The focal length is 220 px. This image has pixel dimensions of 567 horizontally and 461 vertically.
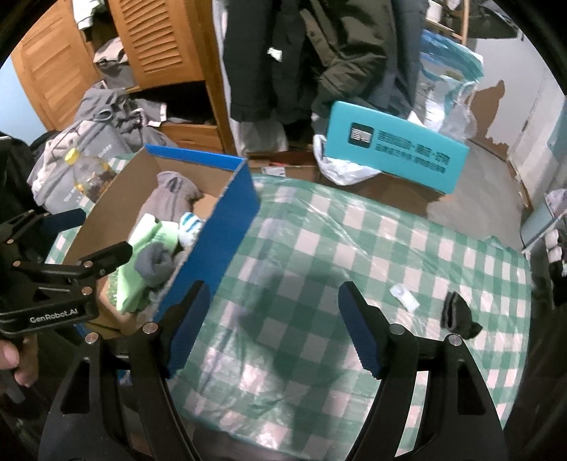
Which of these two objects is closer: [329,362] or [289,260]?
[329,362]

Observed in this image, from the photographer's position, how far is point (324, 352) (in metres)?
0.25

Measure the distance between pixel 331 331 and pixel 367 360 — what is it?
0.703 ft

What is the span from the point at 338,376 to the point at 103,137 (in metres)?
0.81

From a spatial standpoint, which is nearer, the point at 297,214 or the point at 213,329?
the point at 213,329

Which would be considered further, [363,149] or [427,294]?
[363,149]

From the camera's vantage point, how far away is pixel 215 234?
25.0 cm

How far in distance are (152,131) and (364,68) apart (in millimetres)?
922

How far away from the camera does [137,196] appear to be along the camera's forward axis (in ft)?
1.16

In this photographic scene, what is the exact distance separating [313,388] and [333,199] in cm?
28.7

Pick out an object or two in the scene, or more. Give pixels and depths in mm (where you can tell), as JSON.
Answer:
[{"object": "dark sock", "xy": [459, 316]}, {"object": "small white scrap", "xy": [404, 296], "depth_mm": 266}]

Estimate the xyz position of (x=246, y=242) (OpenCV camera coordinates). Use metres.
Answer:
(-0.043, 0.019, 0.333)

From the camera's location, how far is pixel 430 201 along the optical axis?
499 millimetres

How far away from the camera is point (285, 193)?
0.36 metres

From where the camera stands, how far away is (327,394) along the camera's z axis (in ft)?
0.71

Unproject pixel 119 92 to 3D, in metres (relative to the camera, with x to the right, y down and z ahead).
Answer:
(-0.661, -0.580, 0.614)

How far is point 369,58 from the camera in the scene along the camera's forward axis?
0.30m

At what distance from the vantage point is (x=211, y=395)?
0.700 ft
